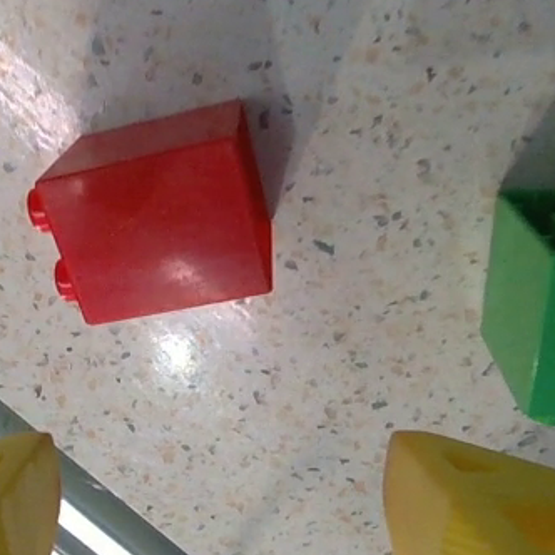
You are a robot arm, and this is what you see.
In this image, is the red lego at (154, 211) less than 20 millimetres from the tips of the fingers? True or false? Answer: false
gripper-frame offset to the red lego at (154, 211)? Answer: left 12 millimetres; up 20 millimetres; forward 42 millimetres
